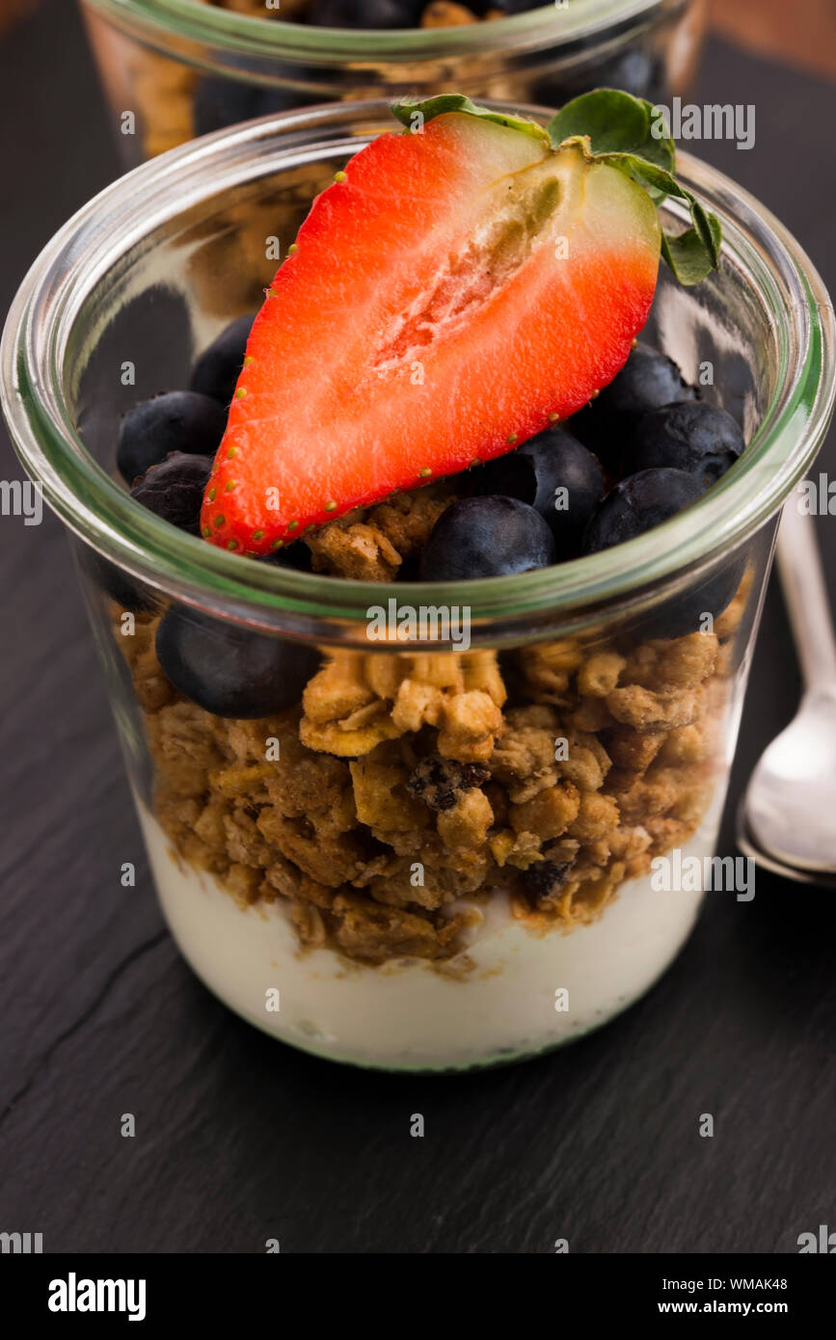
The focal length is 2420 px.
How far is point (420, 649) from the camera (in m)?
0.230
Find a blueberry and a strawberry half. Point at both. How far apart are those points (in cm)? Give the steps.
Blueberry: pixel (230, 665), depth ≈ 23.9 cm
Strawberry half: pixel (430, 320), depth ≈ 25.4 cm
Gap in the image plane ≈ 4.1 cm
Depth gap = 25.4 − 23.9 = 1.5 cm
Straight-line distance = √(gap in the image plane² + depth gap²) = √(4.1² + 1.5²) = 4.4 cm
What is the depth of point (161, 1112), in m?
0.285
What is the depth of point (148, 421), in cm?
27.0
